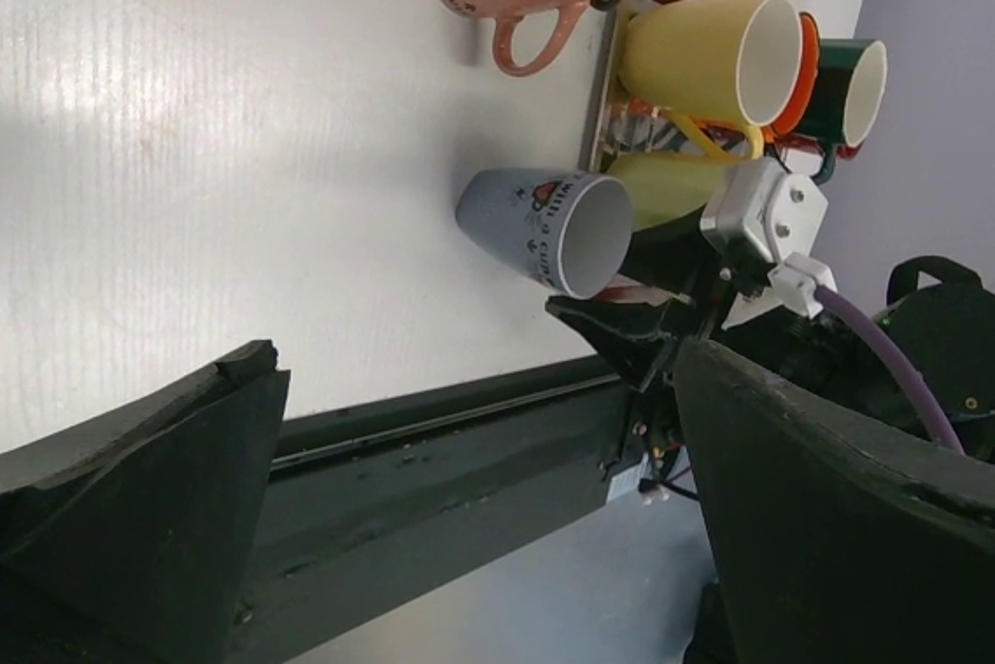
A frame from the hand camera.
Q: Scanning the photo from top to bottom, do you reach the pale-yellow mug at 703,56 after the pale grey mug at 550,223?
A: no
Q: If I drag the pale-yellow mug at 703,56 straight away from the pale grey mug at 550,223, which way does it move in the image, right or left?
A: right
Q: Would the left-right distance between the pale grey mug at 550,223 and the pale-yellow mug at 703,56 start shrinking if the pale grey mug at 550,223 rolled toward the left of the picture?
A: no
